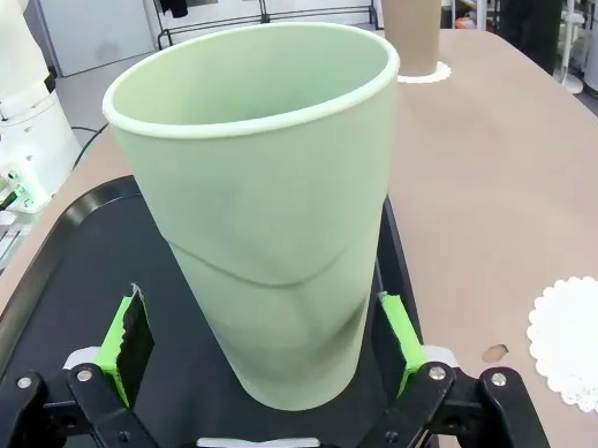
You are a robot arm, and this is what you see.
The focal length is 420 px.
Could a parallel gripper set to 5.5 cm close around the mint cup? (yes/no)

no

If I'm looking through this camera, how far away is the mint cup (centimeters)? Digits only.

8.4

